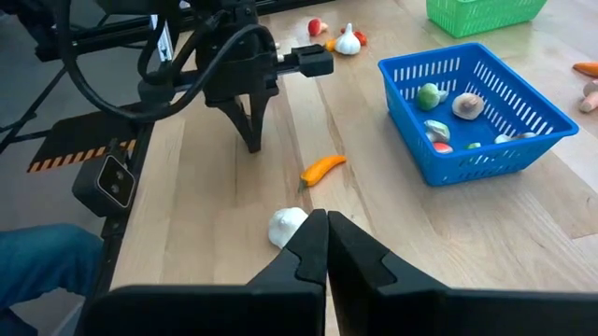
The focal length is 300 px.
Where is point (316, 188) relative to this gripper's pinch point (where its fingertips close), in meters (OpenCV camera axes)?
(0.005, -0.001, 0.188)

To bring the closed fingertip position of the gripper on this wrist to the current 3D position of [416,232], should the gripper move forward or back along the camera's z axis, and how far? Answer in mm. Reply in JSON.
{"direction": "forward", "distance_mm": 143}

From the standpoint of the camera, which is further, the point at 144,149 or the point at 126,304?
the point at 144,149

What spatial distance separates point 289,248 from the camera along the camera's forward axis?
0.242 feet

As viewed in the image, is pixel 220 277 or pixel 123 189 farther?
pixel 123 189

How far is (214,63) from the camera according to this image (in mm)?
233

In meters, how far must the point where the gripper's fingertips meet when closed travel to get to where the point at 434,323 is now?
0.071

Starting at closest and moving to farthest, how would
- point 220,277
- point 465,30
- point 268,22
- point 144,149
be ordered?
1. point 220,277
2. point 144,149
3. point 465,30
4. point 268,22

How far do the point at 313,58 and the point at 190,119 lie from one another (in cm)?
20.0

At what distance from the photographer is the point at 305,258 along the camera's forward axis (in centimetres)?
6.9

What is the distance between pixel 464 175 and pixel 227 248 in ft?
0.709

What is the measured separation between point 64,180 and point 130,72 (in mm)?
1026

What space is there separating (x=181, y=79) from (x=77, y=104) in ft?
7.525

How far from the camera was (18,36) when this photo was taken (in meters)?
3.066

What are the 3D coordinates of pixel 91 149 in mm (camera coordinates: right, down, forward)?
(-1176, -116, 1697)

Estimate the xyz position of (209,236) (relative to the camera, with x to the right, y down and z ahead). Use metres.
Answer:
(-0.082, 0.060, 0.277)

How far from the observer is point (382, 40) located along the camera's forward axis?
1.546 feet

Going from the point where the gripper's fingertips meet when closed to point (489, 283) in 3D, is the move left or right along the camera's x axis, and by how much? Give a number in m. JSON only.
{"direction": "right", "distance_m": 0.126}

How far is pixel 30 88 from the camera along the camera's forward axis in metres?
2.303

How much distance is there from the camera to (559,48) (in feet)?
1.301

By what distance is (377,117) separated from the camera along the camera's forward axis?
35.4 centimetres

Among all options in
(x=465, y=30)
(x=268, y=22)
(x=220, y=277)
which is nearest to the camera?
(x=220, y=277)

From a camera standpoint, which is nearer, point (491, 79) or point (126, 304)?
point (126, 304)

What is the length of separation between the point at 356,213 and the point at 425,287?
8.60 inches

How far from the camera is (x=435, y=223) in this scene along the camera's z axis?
0.836 feet

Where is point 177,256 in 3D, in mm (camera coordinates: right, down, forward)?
(-108, 76, 268)

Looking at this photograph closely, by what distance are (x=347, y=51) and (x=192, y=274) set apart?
358 millimetres
